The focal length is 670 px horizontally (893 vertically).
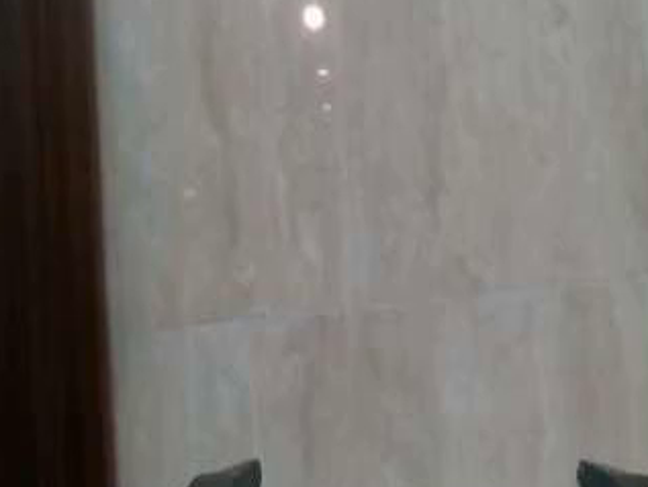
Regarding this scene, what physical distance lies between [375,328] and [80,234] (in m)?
0.224

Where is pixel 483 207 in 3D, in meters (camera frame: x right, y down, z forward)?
(0.125, -0.021, 0.506)

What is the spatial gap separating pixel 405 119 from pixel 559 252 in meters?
0.142

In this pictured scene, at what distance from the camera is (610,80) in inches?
19.86

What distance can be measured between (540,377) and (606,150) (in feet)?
0.470

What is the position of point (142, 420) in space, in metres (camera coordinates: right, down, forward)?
(-0.137, 0.101, 0.517)

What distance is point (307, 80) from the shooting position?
1.711 ft

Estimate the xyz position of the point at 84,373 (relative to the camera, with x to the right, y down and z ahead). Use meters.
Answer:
(-0.172, 0.071, 0.499)

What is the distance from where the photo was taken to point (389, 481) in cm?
50.0

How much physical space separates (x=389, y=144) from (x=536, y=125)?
11.6cm

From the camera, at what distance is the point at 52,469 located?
50.0cm

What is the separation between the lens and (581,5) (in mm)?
509

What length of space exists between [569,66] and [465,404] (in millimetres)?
215

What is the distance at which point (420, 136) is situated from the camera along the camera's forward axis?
51.3 centimetres

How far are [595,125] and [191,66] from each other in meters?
0.318

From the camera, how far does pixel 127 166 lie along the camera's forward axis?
0.528 meters

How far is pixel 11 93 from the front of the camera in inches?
20.64

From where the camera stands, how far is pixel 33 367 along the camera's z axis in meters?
0.511
